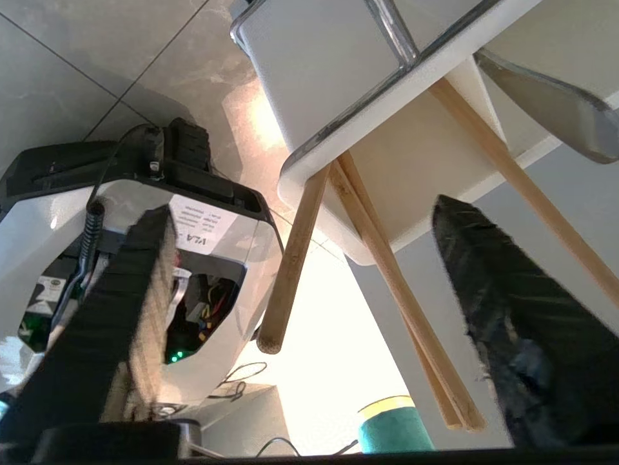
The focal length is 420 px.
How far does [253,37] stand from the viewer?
0.25 m

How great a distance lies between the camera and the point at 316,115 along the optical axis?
0.17 m

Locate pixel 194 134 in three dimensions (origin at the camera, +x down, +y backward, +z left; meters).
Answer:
(-0.160, -0.673, 0.190)

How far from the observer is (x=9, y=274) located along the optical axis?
56.9cm

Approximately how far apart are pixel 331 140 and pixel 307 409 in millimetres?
1833

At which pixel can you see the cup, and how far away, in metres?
(396, 429), 2.045 metres

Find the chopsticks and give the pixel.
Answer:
(410, 305)

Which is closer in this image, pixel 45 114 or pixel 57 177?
pixel 57 177

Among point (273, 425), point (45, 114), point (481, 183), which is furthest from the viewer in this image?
point (273, 425)

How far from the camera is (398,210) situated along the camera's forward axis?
202 millimetres

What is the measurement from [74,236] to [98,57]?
0.27 m

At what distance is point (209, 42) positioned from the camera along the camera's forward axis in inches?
24.47

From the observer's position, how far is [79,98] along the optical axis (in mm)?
636

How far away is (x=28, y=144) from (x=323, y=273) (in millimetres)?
767

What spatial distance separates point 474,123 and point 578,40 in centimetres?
6.9

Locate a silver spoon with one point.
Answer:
(562, 109)

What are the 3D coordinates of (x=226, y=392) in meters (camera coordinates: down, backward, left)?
(0.602, -1.543, 0.315)

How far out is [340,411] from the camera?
2046 millimetres

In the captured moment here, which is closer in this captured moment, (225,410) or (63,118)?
(63,118)

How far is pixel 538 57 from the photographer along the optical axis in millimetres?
213
